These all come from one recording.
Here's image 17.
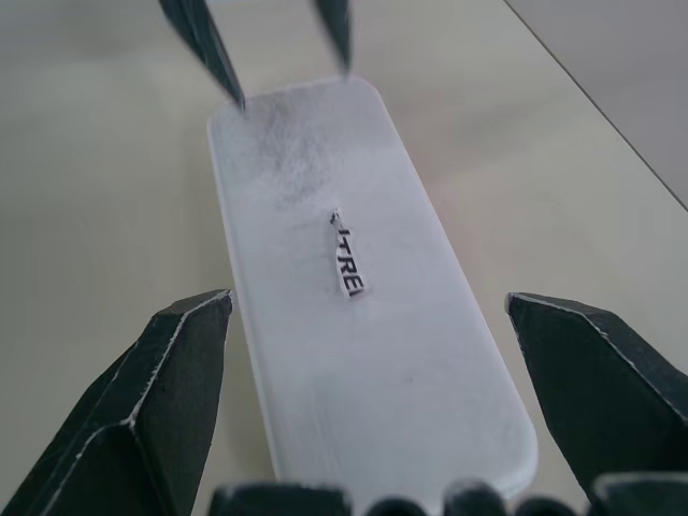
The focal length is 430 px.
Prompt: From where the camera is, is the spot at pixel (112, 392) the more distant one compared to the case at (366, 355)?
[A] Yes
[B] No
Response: [B]

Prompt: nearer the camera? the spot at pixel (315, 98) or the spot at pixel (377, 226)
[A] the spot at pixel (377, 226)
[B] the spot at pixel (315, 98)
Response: [A]

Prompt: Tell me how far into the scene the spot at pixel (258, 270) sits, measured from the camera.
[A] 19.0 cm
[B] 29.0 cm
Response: [A]

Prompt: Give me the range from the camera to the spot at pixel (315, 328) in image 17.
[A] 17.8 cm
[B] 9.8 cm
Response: [A]

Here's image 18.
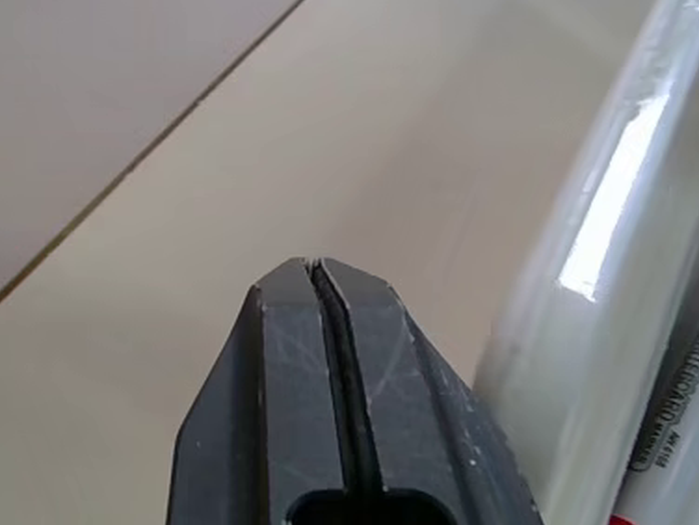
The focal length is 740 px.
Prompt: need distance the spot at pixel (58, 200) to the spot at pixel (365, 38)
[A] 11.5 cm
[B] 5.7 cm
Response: [A]

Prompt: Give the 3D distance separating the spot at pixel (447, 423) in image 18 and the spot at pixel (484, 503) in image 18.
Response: 0.8 cm

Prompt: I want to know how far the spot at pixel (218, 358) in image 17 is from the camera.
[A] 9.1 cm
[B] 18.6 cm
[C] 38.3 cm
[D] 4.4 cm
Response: [A]

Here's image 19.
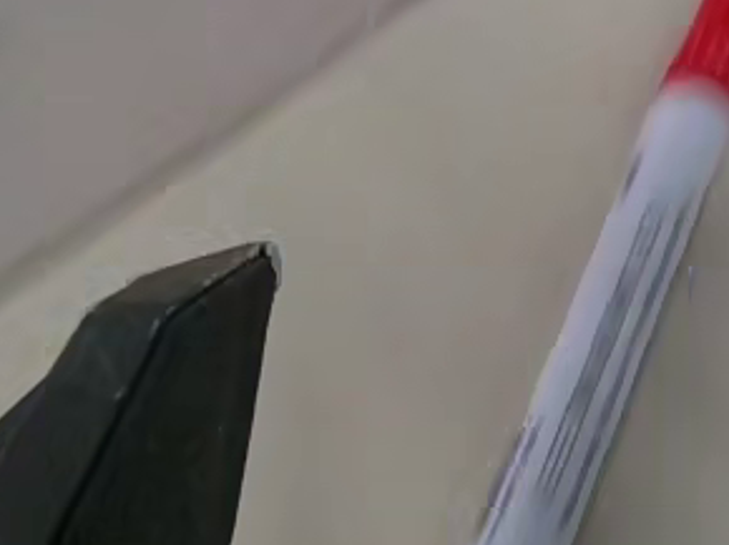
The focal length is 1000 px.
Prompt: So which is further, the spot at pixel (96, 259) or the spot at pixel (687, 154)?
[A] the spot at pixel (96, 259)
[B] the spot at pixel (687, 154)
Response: [A]

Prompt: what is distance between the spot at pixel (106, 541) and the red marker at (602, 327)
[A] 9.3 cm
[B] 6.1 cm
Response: [A]

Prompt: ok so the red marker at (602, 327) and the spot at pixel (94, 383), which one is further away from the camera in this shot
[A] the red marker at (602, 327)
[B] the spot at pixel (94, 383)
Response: [A]

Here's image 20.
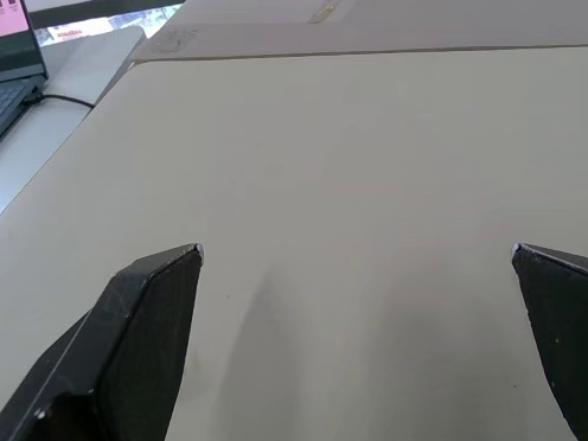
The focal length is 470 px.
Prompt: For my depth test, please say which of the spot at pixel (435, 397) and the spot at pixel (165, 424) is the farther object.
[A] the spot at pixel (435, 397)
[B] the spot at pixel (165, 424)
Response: [A]

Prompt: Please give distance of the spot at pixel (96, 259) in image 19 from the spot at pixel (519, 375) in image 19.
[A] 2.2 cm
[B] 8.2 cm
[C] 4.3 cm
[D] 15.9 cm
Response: [B]

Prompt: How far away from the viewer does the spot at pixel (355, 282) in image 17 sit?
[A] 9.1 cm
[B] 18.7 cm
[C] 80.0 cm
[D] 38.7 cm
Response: [B]

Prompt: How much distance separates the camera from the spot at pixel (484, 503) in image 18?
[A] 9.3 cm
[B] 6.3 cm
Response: [B]

